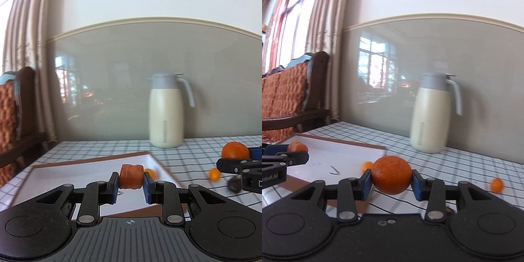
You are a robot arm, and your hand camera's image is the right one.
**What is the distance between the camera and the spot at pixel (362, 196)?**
91 millimeters

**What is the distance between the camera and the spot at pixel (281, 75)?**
872 millimeters

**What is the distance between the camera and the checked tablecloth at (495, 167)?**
426 millimeters

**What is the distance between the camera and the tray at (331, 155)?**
433 millimeters

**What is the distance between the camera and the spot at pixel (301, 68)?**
717 millimeters

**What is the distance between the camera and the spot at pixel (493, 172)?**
397 millimeters

